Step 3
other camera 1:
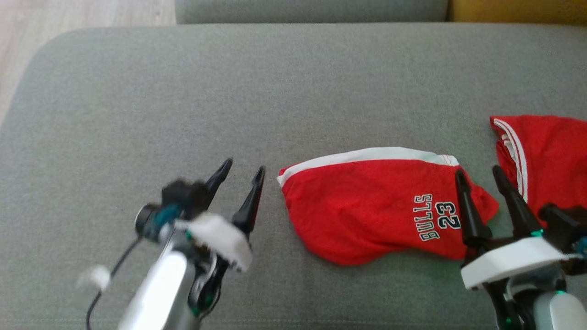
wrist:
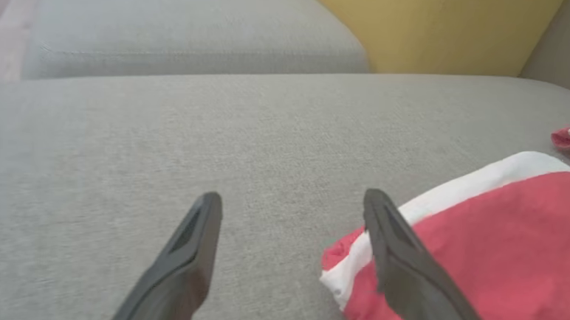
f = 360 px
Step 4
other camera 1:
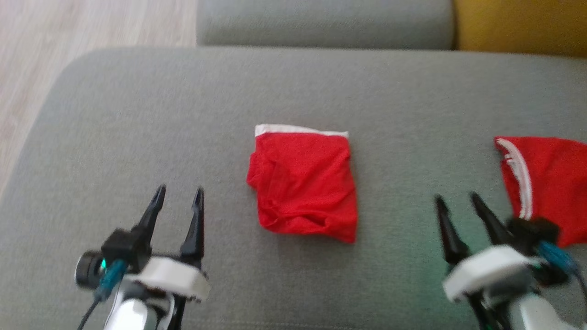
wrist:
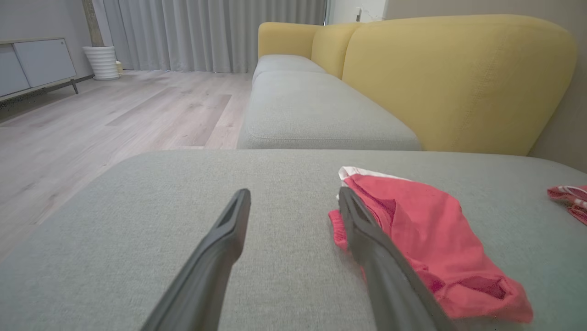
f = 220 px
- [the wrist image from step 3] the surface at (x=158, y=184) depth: 0.24 metres
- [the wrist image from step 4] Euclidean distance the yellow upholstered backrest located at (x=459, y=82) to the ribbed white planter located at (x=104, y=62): 3.53 metres
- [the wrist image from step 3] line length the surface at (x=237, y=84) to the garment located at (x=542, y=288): 0.32 metres
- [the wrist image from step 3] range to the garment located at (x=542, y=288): 0.17 metres
